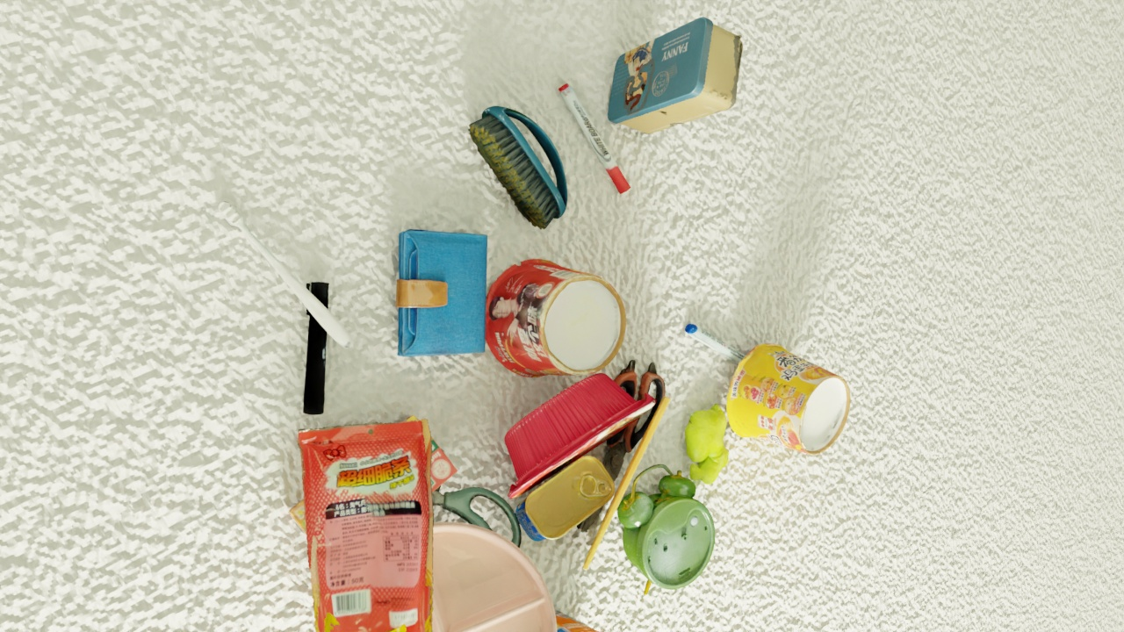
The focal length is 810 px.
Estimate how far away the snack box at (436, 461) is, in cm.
82.5
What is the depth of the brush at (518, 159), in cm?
88.3
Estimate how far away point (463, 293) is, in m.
0.83
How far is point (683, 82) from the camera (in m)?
0.87
